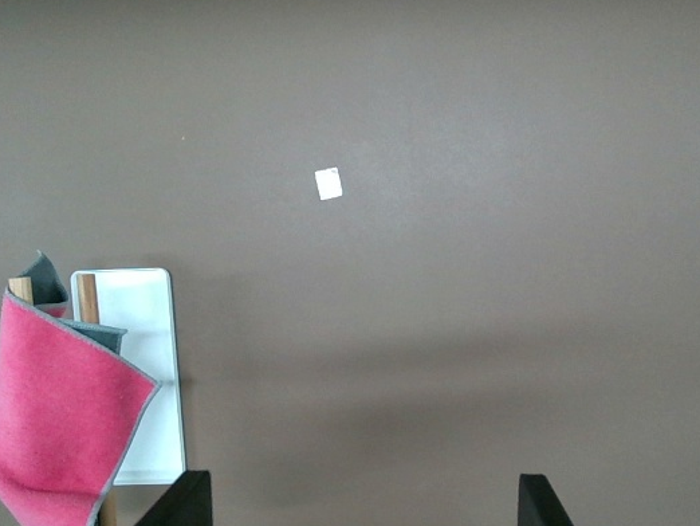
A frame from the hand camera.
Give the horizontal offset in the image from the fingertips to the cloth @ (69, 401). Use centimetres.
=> left: 27.8 centimetres
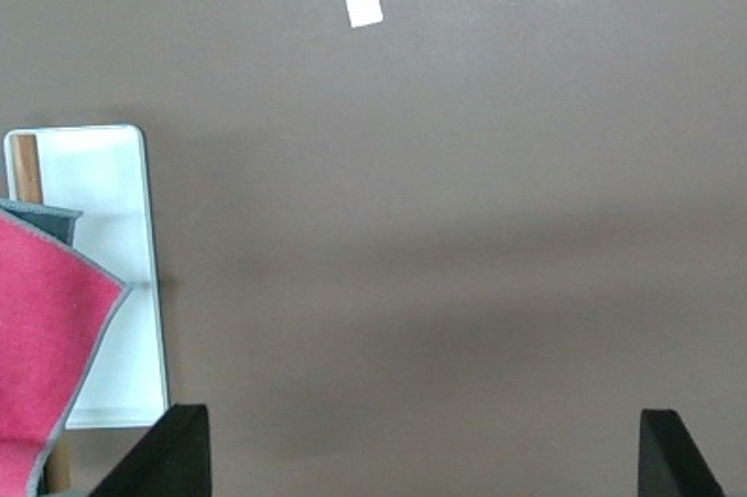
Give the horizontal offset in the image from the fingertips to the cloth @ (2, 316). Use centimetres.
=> left: 28.4 centimetres
